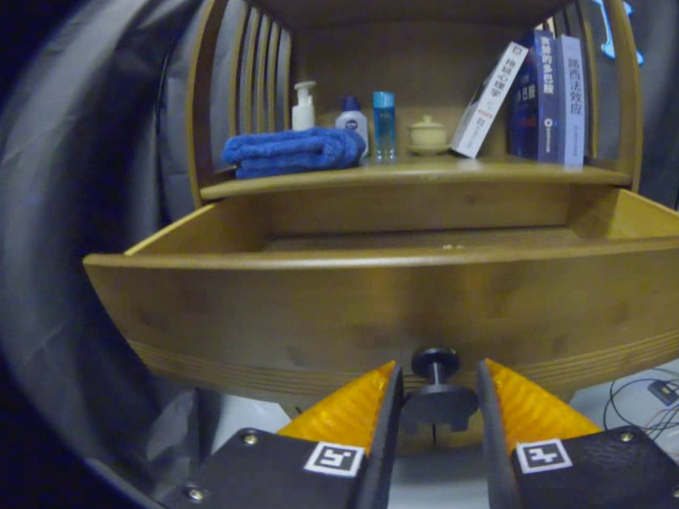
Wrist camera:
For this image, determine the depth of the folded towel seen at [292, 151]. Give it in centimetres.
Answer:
Roughly 36.6 centimetres.
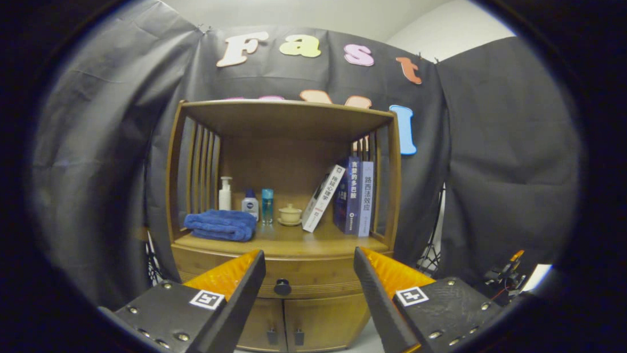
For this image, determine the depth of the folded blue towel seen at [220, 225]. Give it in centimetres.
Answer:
Roughly 40.7 centimetres.
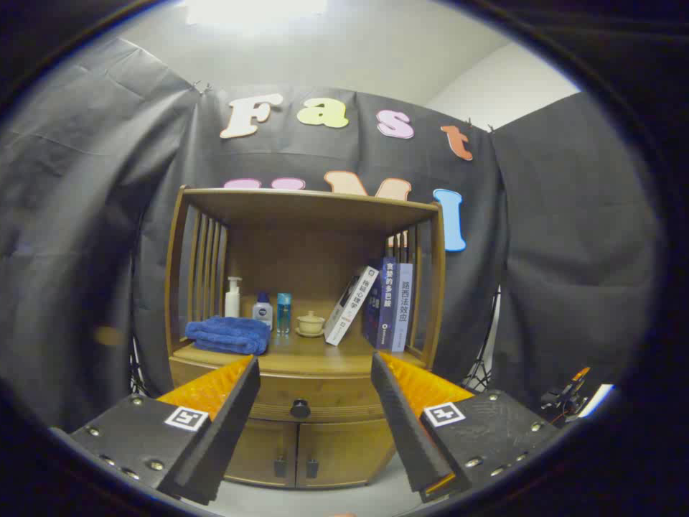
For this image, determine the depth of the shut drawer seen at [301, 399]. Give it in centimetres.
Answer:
Roughly 36.7 centimetres.
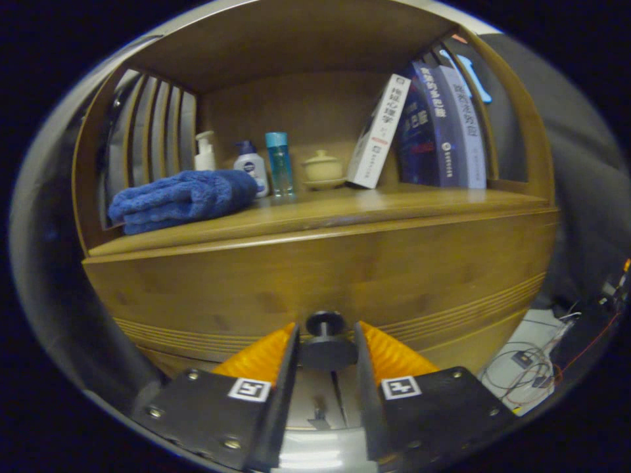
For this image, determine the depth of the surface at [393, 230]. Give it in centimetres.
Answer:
Roughly 12.6 centimetres.
